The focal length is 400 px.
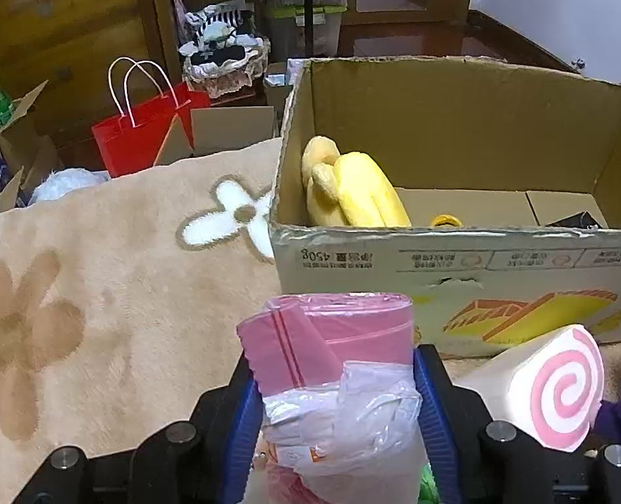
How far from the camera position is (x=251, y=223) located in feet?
0.95

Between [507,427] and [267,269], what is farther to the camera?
[267,269]

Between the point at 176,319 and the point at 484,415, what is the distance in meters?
0.20

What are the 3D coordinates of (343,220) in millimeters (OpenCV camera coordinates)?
(15, -15, 189)

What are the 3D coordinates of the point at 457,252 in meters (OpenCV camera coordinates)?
(0.051, 0.000, 0.135)

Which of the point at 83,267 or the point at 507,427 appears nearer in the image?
the point at 507,427

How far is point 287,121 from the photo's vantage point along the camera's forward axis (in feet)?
0.59

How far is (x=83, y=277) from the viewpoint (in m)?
0.26

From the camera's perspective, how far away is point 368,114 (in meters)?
0.25

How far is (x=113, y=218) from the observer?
0.30 m

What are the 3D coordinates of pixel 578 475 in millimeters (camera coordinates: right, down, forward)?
(54, 46, 59)

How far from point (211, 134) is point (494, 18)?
5.715ft

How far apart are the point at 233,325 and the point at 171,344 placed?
4.0 centimetres

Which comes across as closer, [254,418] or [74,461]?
[74,461]

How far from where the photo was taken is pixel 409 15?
1.75 metres

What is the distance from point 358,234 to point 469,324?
0.09 metres

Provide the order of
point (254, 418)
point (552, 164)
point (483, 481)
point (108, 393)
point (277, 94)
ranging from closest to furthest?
point (483, 481) → point (254, 418) → point (108, 393) → point (552, 164) → point (277, 94)

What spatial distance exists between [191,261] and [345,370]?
7.62 inches

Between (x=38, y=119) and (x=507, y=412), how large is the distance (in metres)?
1.46

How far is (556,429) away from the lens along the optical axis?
13.0cm

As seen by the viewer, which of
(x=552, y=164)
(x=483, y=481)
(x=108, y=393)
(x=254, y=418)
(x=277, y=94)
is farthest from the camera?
(x=277, y=94)

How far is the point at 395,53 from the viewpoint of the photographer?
155.7 cm

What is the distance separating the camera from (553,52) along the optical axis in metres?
1.39
